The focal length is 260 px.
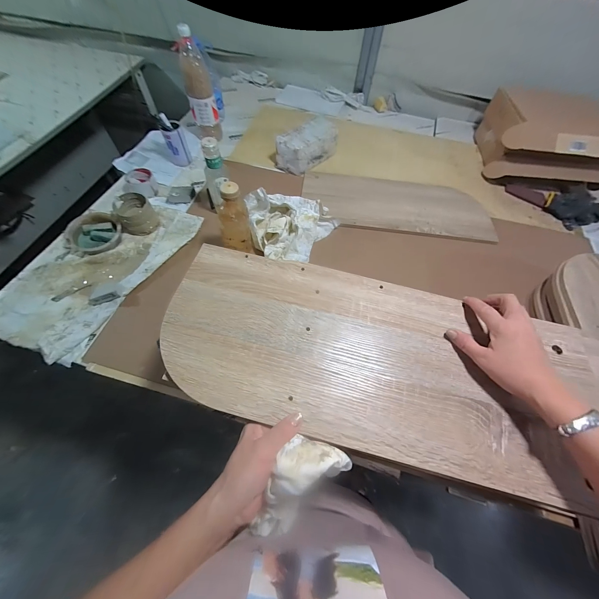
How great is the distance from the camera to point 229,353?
0.34 m

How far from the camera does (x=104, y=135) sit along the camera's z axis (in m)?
1.55

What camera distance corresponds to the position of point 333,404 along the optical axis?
314 millimetres

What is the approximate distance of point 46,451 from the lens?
1277mm

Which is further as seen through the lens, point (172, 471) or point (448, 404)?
point (172, 471)

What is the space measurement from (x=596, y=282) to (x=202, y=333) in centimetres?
82.6

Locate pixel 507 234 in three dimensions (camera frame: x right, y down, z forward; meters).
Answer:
(0.643, -0.200, 0.788)

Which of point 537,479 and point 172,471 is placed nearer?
point 537,479

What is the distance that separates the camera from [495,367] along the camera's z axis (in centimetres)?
31.3

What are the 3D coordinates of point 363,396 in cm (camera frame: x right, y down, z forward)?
(8.1, 12.2, 32.1)

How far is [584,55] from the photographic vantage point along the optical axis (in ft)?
3.66

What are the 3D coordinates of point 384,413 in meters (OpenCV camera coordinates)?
(0.104, 0.140, 0.313)

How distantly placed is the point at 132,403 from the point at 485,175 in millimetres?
1910

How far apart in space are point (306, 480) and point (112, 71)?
179.1 centimetres

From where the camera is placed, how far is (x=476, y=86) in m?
0.99

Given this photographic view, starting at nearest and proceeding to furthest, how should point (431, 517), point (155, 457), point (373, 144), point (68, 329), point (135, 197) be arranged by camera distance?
1. point (68, 329)
2. point (135, 197)
3. point (373, 144)
4. point (431, 517)
5. point (155, 457)

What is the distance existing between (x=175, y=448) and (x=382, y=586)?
1.49 m

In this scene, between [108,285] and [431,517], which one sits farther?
[431,517]

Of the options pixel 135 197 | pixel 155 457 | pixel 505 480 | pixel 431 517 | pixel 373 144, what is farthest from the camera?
pixel 155 457

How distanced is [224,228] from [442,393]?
20.67 inches

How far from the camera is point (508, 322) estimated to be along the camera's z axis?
33.2 cm

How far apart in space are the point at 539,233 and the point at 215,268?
97.1 cm

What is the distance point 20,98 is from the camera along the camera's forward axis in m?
1.03
